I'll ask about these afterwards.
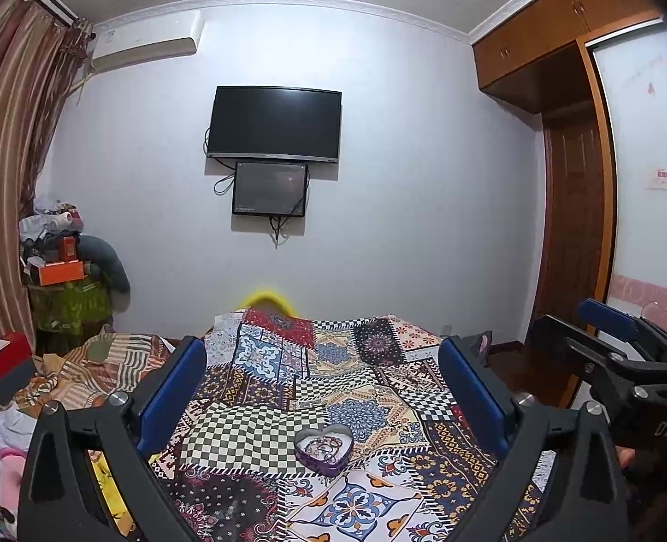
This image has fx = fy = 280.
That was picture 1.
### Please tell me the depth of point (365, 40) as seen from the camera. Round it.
1.4 m.

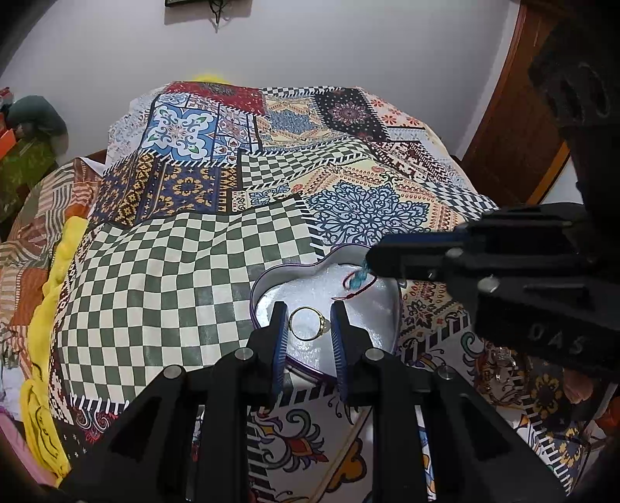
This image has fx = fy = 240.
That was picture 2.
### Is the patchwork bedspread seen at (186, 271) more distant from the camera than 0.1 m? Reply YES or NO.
YES.

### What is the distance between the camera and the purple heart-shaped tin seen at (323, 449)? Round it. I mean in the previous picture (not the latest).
0.4 m.

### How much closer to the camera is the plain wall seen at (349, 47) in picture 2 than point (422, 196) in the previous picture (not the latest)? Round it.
0.7 m.

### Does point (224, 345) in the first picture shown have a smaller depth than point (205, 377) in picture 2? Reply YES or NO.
NO.

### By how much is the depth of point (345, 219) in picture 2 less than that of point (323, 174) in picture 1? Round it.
1.3 m.

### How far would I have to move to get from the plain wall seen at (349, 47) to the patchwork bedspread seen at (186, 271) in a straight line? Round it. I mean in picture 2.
1.4 m.

